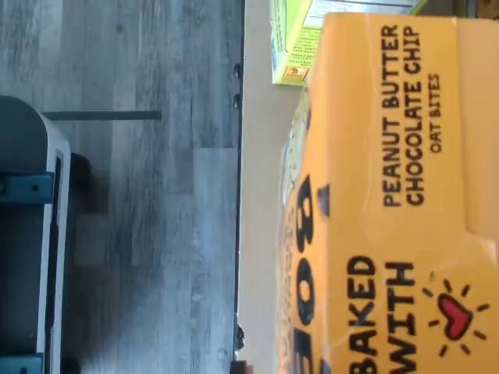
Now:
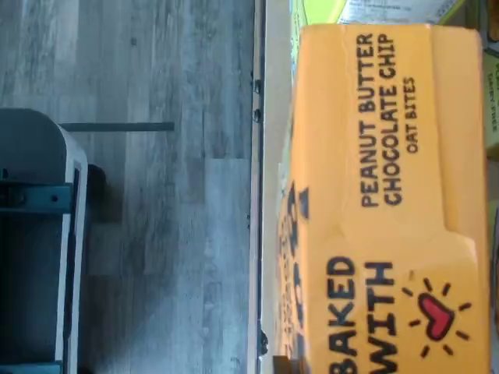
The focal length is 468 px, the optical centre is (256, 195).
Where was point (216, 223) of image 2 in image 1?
[204, 213]
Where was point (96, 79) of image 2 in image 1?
[81, 67]
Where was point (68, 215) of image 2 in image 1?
[49, 205]
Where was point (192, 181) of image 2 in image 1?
[180, 171]
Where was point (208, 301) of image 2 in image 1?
[196, 293]
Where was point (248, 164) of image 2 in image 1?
[237, 154]
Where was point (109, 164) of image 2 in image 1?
[95, 153]
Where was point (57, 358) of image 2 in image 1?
[38, 351]
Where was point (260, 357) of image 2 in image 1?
[236, 351]
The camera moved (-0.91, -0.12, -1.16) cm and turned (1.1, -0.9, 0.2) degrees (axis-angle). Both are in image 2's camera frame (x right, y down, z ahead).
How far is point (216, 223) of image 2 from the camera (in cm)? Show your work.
Match in image 1: (204, 213)
Lens distortion: small
Corrected for the turn = (204, 213) rotated by (-1.1, 0.9, -0.2) degrees = (211, 222)
Shift in x = 211 − 216 = -5 px, too small to triangulate
Depth by eye ≈ 99.0 cm
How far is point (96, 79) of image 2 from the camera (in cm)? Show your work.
Match in image 1: (81, 67)
Lens distortion: small
Corrected for the turn = (81, 67) rotated by (-1.1, 0.9, -0.2) degrees = (90, 78)
Shift in x = 90 − 96 = -6 px, too small to triangulate
Depth by eye ≈ 103.9 cm
